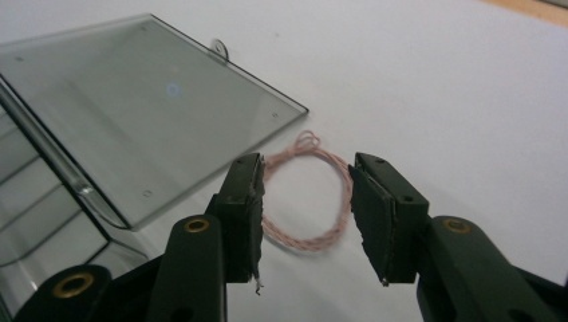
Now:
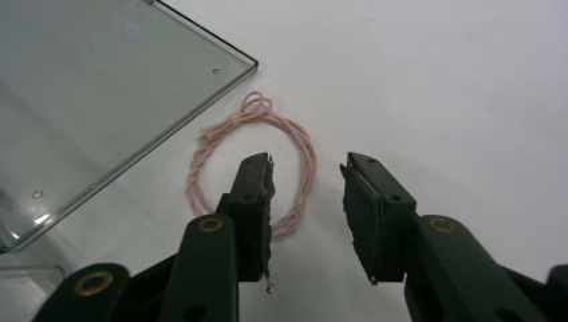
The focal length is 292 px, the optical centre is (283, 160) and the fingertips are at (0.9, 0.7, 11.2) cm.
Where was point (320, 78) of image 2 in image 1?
[359, 124]
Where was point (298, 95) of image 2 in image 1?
[341, 136]
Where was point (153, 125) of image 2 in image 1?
[223, 153]
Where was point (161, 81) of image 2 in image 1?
[230, 120]
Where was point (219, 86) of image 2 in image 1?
[276, 126]
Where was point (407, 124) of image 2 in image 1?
[432, 161]
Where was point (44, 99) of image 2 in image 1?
[138, 130]
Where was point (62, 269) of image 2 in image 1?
[146, 257]
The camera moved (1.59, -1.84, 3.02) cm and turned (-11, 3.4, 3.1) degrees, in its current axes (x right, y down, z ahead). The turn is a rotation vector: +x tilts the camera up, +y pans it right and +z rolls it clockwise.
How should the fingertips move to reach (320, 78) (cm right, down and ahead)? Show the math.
Same point in image 1: (359, 124)
Lens distortion: small
Without the rotation = (359, 124) rotated by (11, -3.4, -3.1) degrees = (340, 62)
Shift in x = 340 - 320 = 20 px
Pixels from centre = 340 - 283 = 57 px
Depth = (focal length × move right - pixels from centre × move ahead) / shift = (292 × 1.59 - 57 × 3.02) / 20 = (464.28 - 172.14) / 20 = 292.14 / 20 = 14.6 cm
Right of the camera = (x - centre x) × depth / focal length = (320 - 283) × 14.6 / 292 = 1.8 cm
Down from the camera = (y - centre y) × depth / focal length = (78 - 160) × 14.6 / 292 = -4.1 cm
From the fingertips = (right, down, depth) - fingertips = (1.8, -4.1, 14.6) - (0.9, 0.7, 11.2) = (0.9, -4.8, 3.4) cm
Between the fingers? no
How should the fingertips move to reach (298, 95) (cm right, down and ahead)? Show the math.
Same point in image 1: (341, 136)
Lens distortion: small
Without the rotation = (341, 136) rotated by (11, -3.4, -3.1) degrees = (322, 76)
Shift in x = 322 - 298 = 24 px
Pixels from centre = 322 - 283 = 39 px
Depth = (focal length × move right - pixels from centre × move ahead) / shift = (292 × 1.59 - 39 × 3.02) / 24 = (464.28 - 117.78) / 24 = 346.5 / 24 = 14.4 cm
Right of the camera = (x - centre x) × depth / focal length = (298 - 283) × 14.4 / 292 = 0.7 cm
Down from the camera = (y - centre y) × depth / focal length = (95 - 160) × 14.4 / 292 = -3.2 cm
From the fingertips = (right, down, depth) - fingertips = (0.7, -3.2, 14.4) - (0.9, 0.7, 11.2) = (-0.2, -3.9, 3.2) cm
Between the fingers? no
